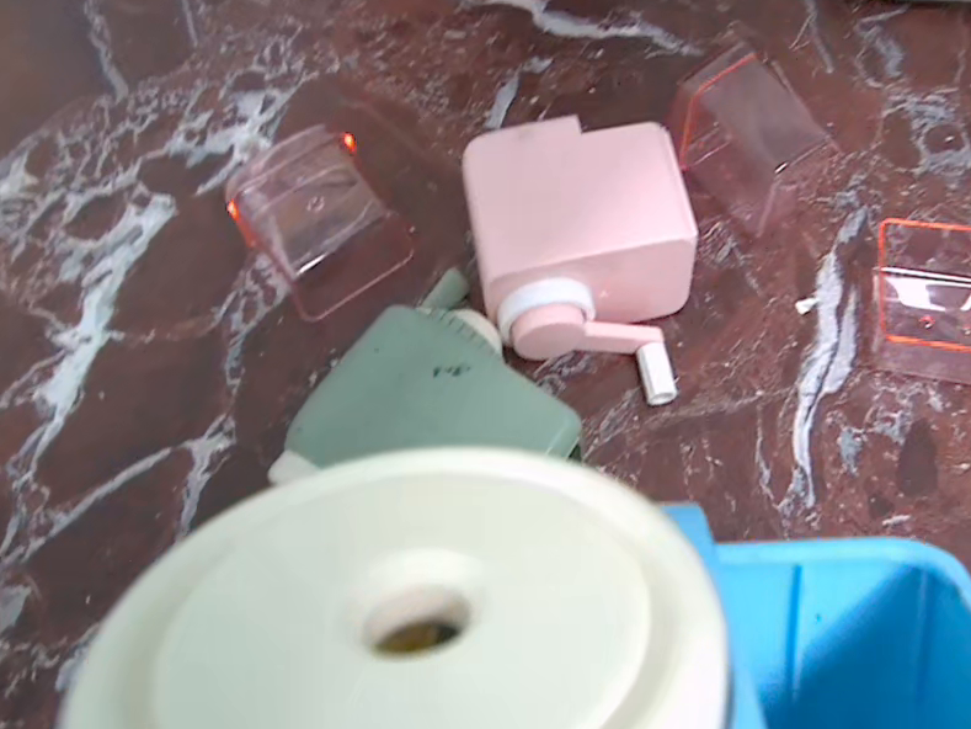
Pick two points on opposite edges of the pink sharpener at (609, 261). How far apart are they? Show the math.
Physical span ≈ 7.5 cm
Opposite edges: (483, 281), (695, 248)
Apparent span = √((695 − 483)² + (281 − 248)²) = 215 px
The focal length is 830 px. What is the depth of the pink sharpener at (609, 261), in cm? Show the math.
Distance from the camera = focal length × physical span / apparent span = 830 × 7.5 / 215 = 29.0 cm
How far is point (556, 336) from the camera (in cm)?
29.6
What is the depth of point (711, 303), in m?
0.34
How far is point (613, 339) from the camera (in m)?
0.31
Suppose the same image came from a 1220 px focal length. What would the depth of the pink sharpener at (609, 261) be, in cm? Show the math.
Distance from the camera = focal length × physical span / apparent span = 1220 × 7.5 / 215 = 42.6 cm
